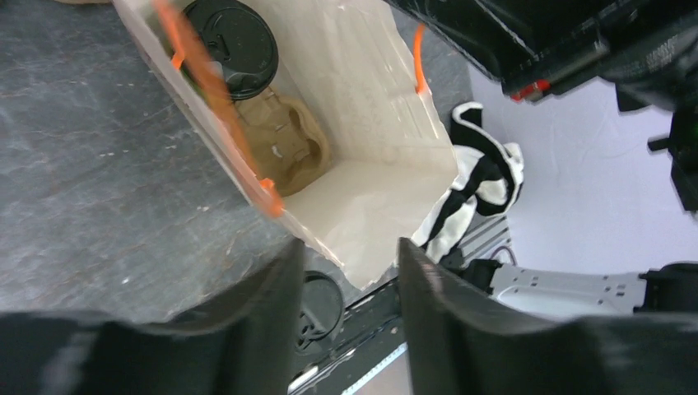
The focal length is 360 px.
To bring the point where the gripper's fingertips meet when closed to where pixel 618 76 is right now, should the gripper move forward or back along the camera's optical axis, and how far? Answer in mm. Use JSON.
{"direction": "forward", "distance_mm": 38}

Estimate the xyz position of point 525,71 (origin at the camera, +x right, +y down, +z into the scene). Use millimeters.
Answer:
(87, -65, 181)

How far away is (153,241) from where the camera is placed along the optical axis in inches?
15.20

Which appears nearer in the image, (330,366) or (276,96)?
(276,96)

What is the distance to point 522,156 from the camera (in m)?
0.80

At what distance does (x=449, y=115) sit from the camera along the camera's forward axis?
2.423ft

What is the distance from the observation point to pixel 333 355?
0.53 meters

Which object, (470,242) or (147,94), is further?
(470,242)

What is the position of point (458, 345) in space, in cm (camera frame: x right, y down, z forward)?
(1.6, 2.2, 5.3)

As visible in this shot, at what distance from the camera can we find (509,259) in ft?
2.89

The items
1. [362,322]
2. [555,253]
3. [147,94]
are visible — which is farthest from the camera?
[555,253]

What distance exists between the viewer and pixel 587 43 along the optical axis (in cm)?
15.7

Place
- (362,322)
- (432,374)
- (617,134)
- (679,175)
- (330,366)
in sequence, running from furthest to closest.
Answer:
1. (617,134)
2. (362,322)
3. (330,366)
4. (679,175)
5. (432,374)

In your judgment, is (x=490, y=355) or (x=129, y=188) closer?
(x=490, y=355)

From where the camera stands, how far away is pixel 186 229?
408 millimetres

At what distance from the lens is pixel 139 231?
1.240ft

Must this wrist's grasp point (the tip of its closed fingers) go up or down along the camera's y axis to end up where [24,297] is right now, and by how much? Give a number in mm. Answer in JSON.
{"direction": "down", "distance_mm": 70}

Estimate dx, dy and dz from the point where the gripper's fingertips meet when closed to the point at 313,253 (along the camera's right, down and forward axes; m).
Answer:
(-0.059, 0.060, 0.368)

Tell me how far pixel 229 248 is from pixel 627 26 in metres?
0.42

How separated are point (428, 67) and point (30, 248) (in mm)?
656

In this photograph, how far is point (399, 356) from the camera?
0.63 m

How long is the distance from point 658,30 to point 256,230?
0.42 m

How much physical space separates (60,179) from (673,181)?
0.51 meters

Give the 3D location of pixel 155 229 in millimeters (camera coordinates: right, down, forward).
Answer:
(-218, 33, 387)

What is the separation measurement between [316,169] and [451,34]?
0.942 ft

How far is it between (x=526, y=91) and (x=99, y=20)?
410mm

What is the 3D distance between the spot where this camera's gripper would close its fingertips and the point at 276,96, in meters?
0.32
